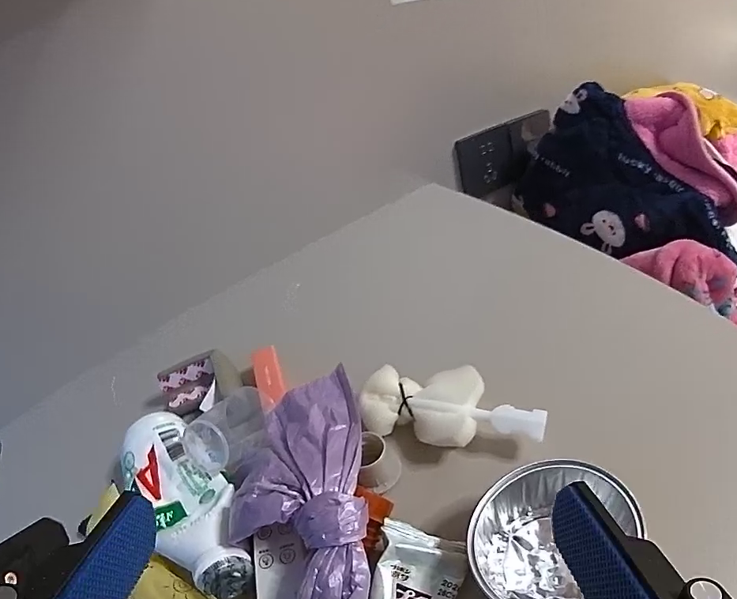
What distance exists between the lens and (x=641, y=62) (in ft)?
2.277

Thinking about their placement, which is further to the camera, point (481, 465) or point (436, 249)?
point (436, 249)

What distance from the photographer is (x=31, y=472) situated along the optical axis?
331 mm

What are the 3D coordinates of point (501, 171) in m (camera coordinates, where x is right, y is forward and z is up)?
(0.173, 0.606, 0.170)

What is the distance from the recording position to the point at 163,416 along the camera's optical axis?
11.59 inches

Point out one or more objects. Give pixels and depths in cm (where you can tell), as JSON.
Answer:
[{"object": "tape ring", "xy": [381, 457]}, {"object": "white sponge brush", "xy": [447, 410], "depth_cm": 26.6}, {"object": "foil cup", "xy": [517, 553], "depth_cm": 20.1}, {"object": "purple bag", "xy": [311, 487], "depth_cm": 20.2}, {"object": "bottle", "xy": [187, 495], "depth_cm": 25.1}]

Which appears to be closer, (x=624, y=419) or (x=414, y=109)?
(x=624, y=419)

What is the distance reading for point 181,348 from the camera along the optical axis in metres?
0.415

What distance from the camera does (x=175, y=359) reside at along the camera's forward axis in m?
0.405

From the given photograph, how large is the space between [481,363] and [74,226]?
0.357 metres

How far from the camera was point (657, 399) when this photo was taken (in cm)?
26.0

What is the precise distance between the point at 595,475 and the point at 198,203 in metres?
0.391

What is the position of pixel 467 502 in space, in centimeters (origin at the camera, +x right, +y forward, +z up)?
(5.4, 24.2, -10.8)

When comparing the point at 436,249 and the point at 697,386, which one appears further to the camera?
the point at 436,249

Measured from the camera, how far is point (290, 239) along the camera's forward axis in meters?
0.499

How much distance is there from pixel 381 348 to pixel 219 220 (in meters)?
0.211

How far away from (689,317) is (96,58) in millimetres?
508

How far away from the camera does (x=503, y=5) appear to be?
50.9cm
